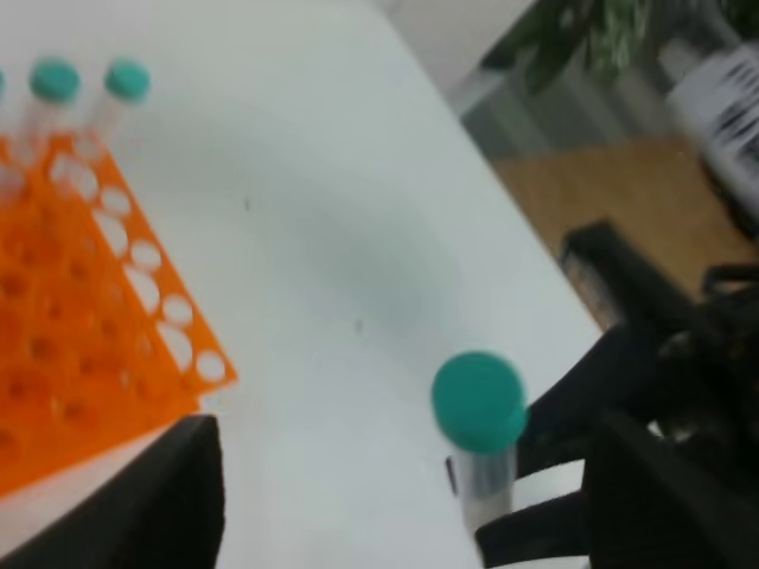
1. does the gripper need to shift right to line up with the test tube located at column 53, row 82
nope
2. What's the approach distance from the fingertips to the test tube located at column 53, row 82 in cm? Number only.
22.9
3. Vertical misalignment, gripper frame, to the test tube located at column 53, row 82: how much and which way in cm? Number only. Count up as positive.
+3.4
